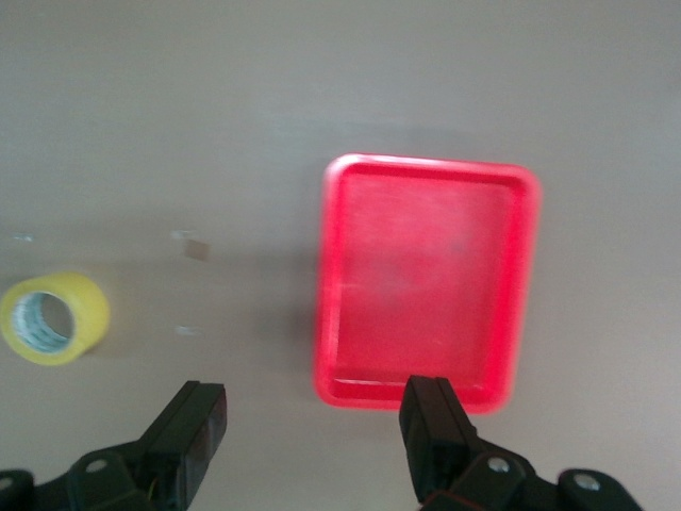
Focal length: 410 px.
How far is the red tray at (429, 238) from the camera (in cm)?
53.0
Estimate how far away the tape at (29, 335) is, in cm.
51.1
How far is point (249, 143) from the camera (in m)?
0.518
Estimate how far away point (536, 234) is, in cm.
54.6
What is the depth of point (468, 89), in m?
0.512
